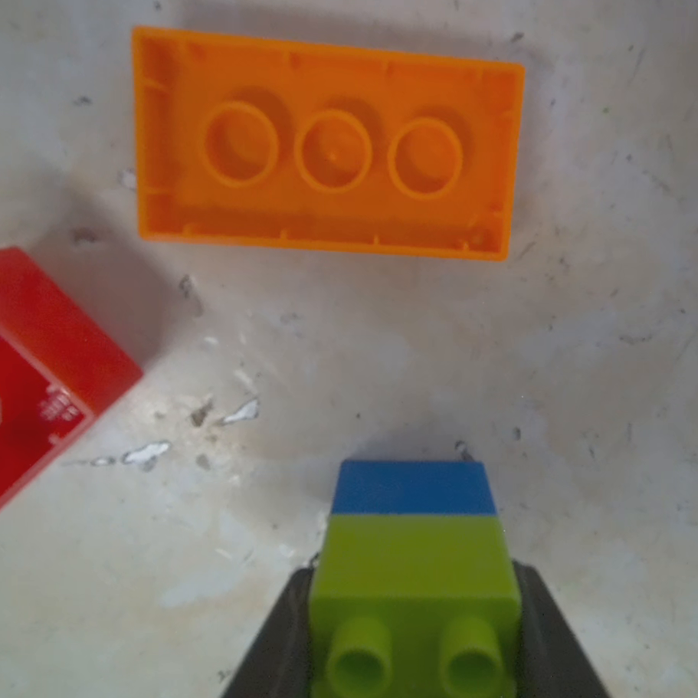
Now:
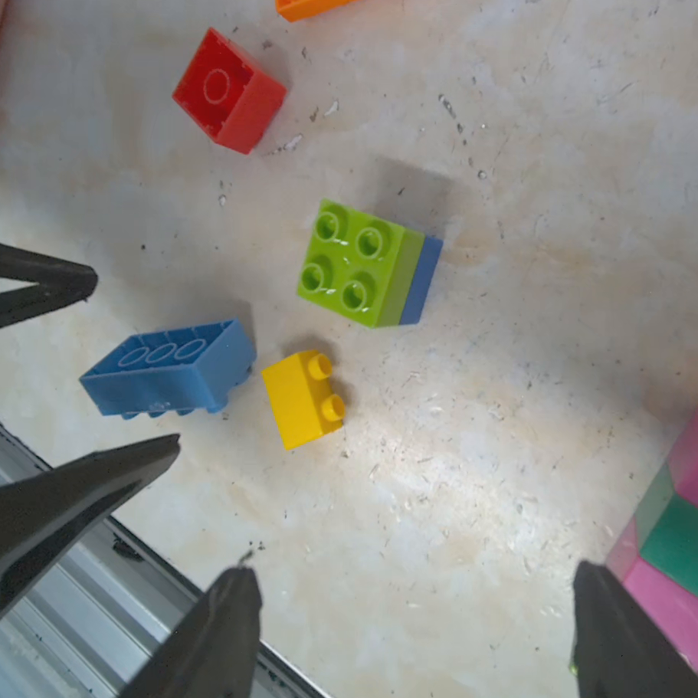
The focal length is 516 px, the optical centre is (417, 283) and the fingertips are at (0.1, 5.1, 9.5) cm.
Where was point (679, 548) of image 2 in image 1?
out of view
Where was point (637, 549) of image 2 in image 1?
out of view
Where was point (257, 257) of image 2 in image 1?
[47, 644]
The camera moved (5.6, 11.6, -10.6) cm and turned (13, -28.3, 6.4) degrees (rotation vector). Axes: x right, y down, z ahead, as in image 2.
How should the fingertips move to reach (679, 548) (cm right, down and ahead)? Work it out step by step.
Match in image 1: out of view, so can't triangulate
Depth: about 13.4 cm
Right of the camera: about 6.8 cm
Down from the camera: about 6.4 cm
From the fingertips = (right, down, depth) - fingertips = (6.8, 6.4, 13.4) - (0.1, 5.1, 9.5) = (6.7, 1.3, 3.9) cm
Between the fingers? no
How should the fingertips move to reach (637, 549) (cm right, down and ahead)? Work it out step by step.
Match in image 1: out of view, so can't triangulate
Depth: about 14.2 cm
Right of the camera: about 6.0 cm
Down from the camera: about 6.8 cm
From the fingertips = (right, down, depth) - fingertips = (6.0, 6.8, 14.2) - (0.1, 5.1, 9.5) = (5.9, 1.7, 4.7) cm
Between the fingers? no
